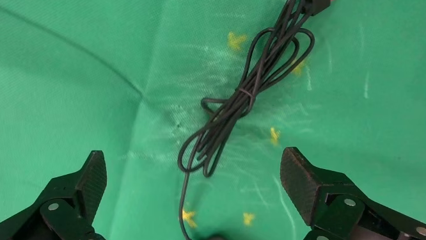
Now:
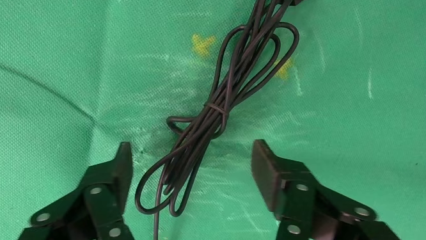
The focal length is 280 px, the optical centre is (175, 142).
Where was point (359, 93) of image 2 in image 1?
[357, 93]
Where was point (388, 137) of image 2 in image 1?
[378, 133]
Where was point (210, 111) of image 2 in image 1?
[240, 94]
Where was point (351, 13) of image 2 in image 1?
[356, 25]
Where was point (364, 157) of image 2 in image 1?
[357, 147]
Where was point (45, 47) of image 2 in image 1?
[110, 31]
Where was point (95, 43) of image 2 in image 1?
[151, 32]
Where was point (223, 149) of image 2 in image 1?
[243, 130]
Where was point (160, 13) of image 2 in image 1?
[205, 12]
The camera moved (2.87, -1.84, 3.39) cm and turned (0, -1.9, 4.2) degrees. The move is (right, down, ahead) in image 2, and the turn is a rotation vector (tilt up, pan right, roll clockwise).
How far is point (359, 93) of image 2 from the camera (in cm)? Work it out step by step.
In image 1: (357, 93)
Lens distortion: small
Without the rotation = (357, 93) rotated by (0, 1.9, -4.2) degrees = (366, 78)
Shift in y = 78 - 93 = -15 px
Pixels from centre = 78 - 142 = -64 px
Depth = (focal length * move down - pixels from centre * move ahead) / shift = (280 * (-1.84) - (-64) * 3.39) / (-15) = (-515.2 - (-216.96)) / (-15) = -298.24 / (-15) = 19.9 cm
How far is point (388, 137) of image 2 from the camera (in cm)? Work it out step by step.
In image 1: (378, 133)
Lens distortion: small
Without the rotation = (378, 133) rotated by (0, 1.9, -4.2) degrees = (391, 117)
Shift in y = 117 - 137 = -20 px
Pixels from centre = 117 - 142 = -25 px
Depth = (focal length * move down - pixels from centre * move ahead) / shift = (280 * (-1.84) - (-25) * 3.39) / (-20) = (-515.2 - (-84.75)) / (-20) = -430.45 / (-20) = 21.5 cm
